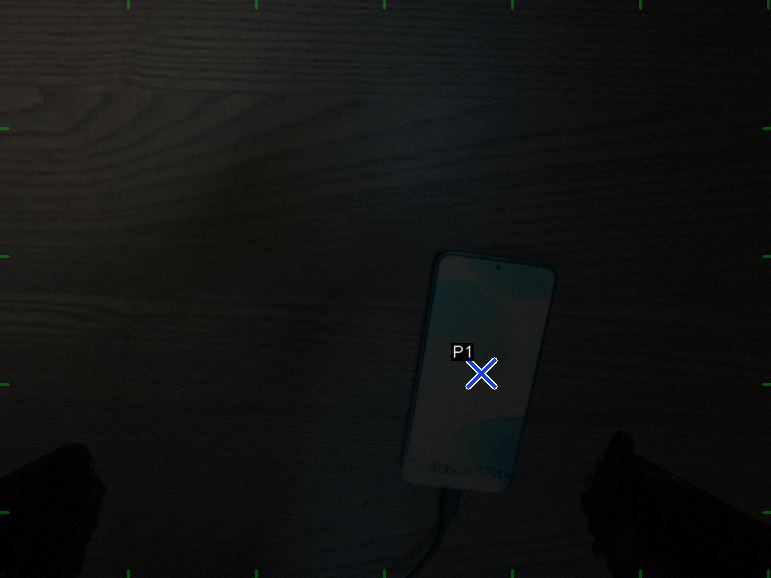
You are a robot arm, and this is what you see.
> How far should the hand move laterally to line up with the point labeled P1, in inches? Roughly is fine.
right 3
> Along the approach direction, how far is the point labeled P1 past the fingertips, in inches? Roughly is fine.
8
